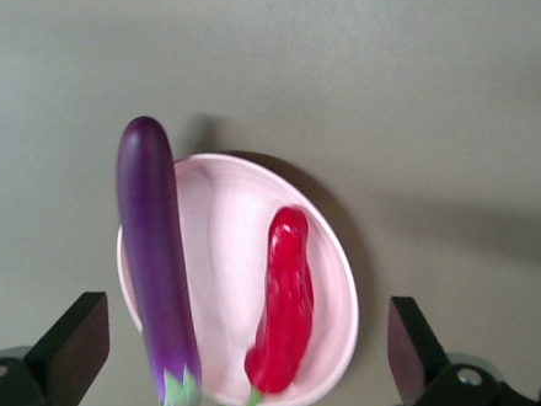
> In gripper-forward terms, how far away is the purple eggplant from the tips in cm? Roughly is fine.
15
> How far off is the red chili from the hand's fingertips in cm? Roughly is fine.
16
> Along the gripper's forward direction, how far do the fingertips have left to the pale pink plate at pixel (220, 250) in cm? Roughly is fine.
20
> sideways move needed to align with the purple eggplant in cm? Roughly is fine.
7 to the left
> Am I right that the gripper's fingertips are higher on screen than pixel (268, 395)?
yes
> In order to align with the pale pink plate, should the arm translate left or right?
left
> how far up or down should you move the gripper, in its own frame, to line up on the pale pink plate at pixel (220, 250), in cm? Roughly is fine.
4 down
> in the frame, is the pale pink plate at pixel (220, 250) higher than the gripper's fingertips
yes
